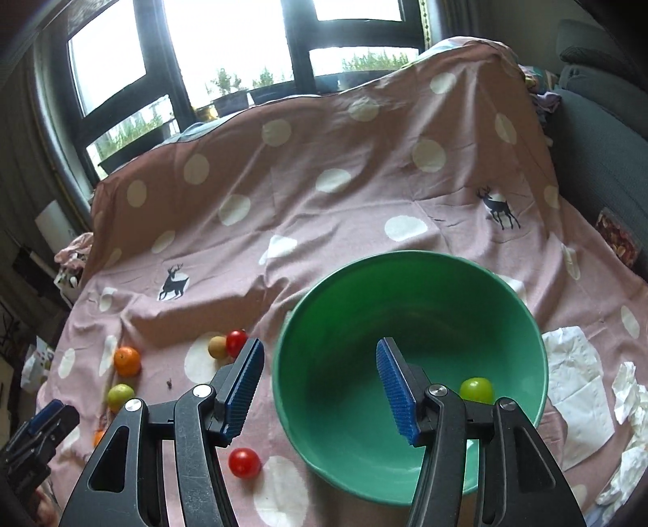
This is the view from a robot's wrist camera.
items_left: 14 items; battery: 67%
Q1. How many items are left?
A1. There are 14 items left.

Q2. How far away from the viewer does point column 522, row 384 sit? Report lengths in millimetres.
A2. Close to 134mm.

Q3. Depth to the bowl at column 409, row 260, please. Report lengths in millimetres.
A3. About 219mm from the camera.

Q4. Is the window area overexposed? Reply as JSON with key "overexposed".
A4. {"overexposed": true}

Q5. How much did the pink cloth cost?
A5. The photo can't show what the cloth cost, so I can't tell.

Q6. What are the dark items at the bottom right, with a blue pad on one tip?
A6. Gripper jaws

